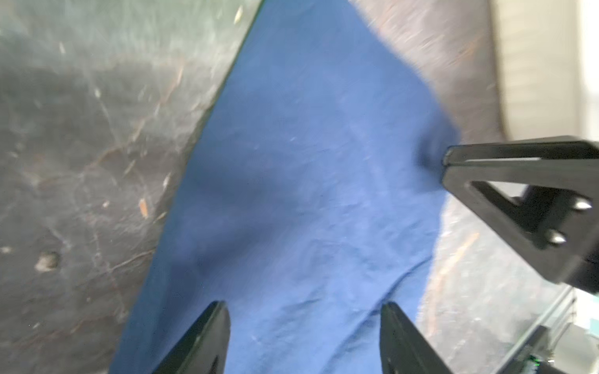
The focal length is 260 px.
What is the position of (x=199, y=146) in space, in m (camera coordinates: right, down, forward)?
(-0.042, -0.016, 0.110)

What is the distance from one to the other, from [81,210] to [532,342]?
530 millimetres

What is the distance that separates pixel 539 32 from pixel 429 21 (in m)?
0.112

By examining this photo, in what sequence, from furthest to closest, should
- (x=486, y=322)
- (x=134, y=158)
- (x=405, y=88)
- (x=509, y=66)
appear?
1. (x=486, y=322)
2. (x=509, y=66)
3. (x=405, y=88)
4. (x=134, y=158)

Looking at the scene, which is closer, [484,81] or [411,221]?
[411,221]

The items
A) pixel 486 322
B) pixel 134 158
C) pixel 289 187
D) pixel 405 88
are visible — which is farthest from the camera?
pixel 486 322

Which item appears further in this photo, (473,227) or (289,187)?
(473,227)

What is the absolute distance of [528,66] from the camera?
235 mm

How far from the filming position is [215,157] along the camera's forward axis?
0.114m

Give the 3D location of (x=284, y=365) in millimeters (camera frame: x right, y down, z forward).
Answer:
(-7, 84, 140)

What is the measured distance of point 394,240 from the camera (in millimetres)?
184

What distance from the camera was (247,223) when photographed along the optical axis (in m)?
0.123

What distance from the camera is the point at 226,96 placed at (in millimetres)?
114

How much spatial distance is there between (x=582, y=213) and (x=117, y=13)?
23.0cm

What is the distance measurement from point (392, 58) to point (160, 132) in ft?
0.478

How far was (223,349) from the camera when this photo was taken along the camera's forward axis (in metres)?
0.095

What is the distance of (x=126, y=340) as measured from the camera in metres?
0.103

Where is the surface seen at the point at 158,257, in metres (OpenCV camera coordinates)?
(-0.055, 0.025, 0.104)

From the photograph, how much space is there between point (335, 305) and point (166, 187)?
0.110m

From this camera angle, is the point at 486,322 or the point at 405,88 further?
the point at 486,322

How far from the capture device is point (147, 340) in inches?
4.13

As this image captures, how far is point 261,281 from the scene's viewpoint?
131 mm

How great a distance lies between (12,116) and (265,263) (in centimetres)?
10.3
